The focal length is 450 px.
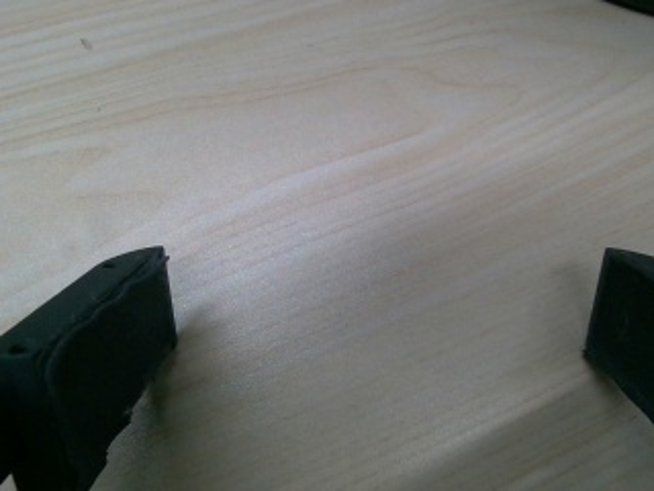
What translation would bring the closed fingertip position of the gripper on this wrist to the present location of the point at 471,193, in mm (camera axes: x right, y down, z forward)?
(24, -21, 2)

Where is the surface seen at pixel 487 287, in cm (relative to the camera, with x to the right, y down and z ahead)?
(3.8, 1.0, 10.4)

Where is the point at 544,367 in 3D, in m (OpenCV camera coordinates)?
(0.048, 0.027, 0.095)

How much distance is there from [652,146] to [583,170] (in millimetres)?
23

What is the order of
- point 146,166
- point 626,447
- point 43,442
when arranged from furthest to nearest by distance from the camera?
point 146,166, point 626,447, point 43,442

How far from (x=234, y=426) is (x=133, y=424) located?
21 millimetres

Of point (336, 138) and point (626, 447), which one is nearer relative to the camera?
point (626, 447)

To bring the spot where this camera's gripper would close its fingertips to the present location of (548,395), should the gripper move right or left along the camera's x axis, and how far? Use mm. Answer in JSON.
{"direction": "right", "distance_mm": 34}

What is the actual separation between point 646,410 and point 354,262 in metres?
0.064

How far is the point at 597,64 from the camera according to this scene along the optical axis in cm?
13.3

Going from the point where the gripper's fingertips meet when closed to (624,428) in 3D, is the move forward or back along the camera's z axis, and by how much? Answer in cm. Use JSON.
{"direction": "back", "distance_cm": 2.4}

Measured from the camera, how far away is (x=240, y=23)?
0.146m

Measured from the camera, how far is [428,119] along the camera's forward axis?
126 millimetres

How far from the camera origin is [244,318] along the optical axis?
103 mm

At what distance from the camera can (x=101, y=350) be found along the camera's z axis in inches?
2.65

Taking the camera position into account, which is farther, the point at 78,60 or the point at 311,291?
the point at 78,60

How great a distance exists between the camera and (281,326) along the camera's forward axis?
0.334 feet

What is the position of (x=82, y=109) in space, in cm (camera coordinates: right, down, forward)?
(-7.2, -4.0, 13.2)

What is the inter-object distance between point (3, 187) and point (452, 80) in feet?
0.425

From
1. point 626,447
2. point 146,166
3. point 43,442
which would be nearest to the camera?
point 43,442

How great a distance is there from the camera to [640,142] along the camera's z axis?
120mm

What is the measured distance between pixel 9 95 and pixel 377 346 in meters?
0.131

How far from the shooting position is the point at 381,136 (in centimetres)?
12.4

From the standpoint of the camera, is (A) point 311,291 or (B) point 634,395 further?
(A) point 311,291

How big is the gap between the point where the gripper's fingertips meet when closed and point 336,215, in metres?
0.019

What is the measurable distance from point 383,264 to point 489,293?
26mm

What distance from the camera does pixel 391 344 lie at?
0.099 metres
